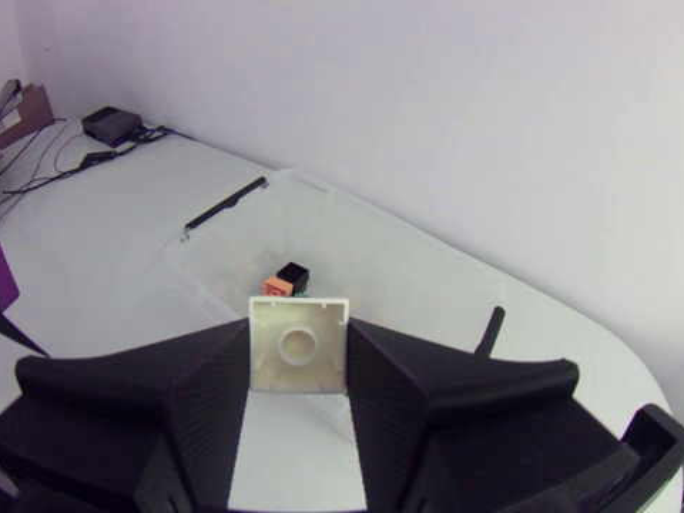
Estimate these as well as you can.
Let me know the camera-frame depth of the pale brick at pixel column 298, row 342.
Somewhere near 4.1 in.
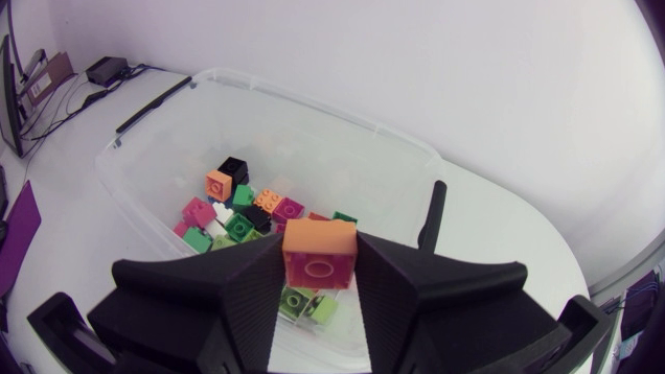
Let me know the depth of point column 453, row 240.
Somewhere near 13.9 in.
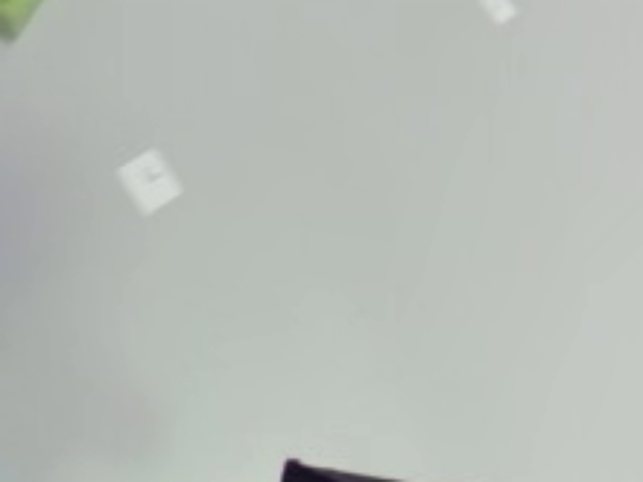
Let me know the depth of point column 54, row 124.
Somewhere near 8.2 in.
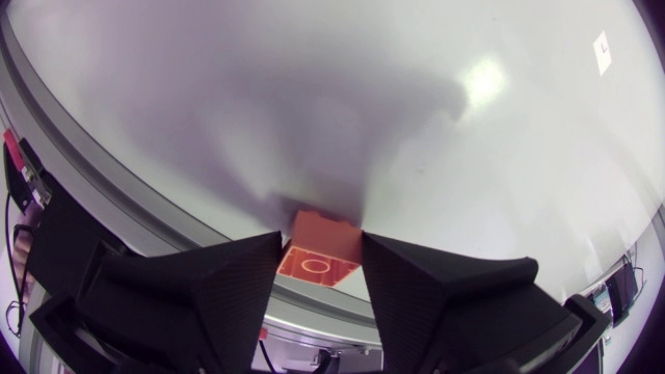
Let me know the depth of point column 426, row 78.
Somewhere near 2.5 in.
